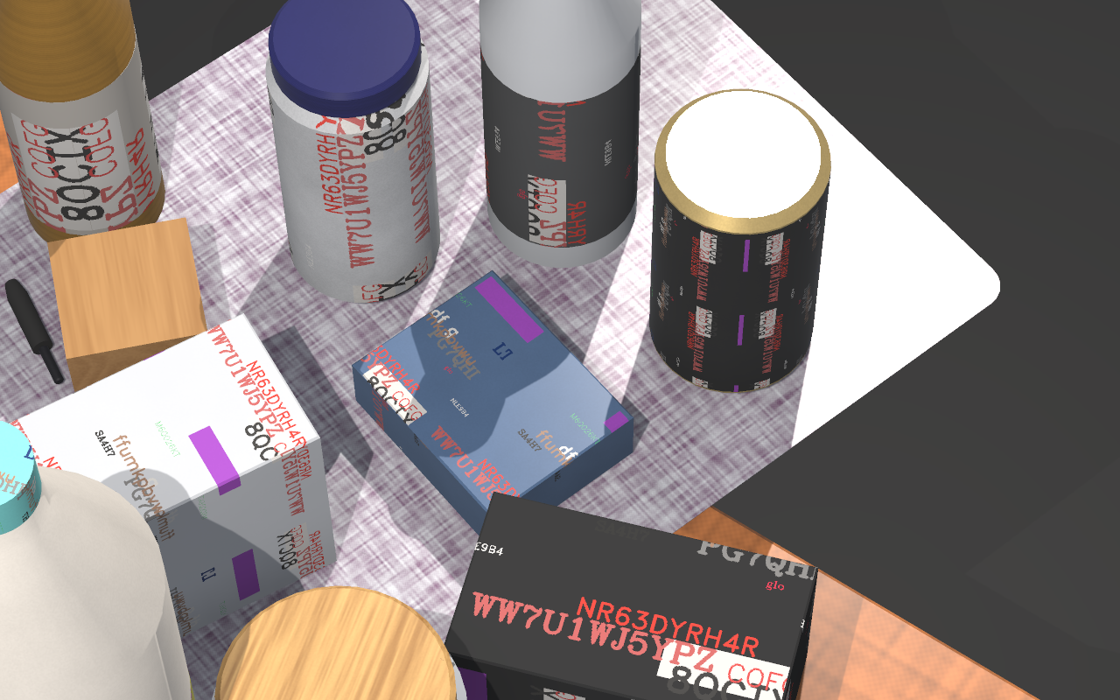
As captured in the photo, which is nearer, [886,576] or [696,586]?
[696,586]

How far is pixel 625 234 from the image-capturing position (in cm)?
134.6

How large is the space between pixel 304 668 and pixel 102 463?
12.1cm

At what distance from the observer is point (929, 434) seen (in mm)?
2084

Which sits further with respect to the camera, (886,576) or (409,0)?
(886,576)

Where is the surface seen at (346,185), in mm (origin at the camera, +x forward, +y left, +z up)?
(1256, 82, 63)

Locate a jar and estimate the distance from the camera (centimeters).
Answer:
[354,145], 123.4 centimeters

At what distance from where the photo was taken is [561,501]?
1282 millimetres

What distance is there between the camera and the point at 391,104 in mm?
1230

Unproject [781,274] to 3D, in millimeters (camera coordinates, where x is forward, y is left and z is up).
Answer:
(1239, -84, 29)

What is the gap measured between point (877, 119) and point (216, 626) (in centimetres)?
105.1

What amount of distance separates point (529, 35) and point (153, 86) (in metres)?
1.046

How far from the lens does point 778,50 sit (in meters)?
2.246

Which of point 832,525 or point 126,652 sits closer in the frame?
point 126,652

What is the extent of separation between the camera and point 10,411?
1308mm

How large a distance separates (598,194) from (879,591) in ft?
2.538

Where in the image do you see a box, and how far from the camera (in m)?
[492, 403], 1.275 m

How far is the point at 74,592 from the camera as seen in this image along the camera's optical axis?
0.968 m

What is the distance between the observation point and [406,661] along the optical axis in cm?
112.2
